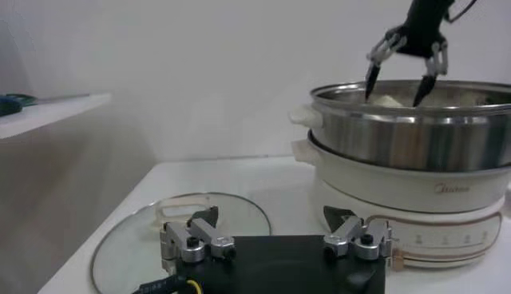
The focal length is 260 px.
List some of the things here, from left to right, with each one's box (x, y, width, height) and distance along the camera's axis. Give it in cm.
white shelf: [0, 93, 111, 46], 44.9 cm
stainless steel steamer pot: [290, 81, 221, 92], 26.7 cm
white electric cooker: [292, 140, 219, 129], 31.4 cm

